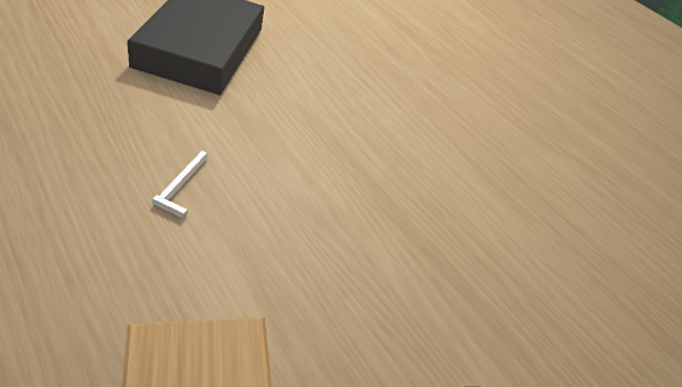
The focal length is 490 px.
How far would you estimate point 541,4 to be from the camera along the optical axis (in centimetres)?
55.7

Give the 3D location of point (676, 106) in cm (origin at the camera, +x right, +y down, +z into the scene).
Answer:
(30.6, -7.9, 46.1)

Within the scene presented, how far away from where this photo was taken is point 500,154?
0.345 meters

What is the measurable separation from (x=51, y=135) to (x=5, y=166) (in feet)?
0.096

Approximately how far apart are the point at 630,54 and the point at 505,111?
9.09 inches

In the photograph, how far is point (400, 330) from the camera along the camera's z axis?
23.1 centimetres

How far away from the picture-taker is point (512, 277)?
0.888 ft

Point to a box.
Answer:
(197, 37)

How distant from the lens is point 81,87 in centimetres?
28.8

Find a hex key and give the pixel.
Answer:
(176, 186)

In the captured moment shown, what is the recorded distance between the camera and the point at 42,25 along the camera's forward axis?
12.54 inches

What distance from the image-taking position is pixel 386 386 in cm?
21.1

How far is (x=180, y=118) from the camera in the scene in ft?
0.954

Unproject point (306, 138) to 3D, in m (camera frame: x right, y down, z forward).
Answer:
(-0.022, -0.035, 0.307)
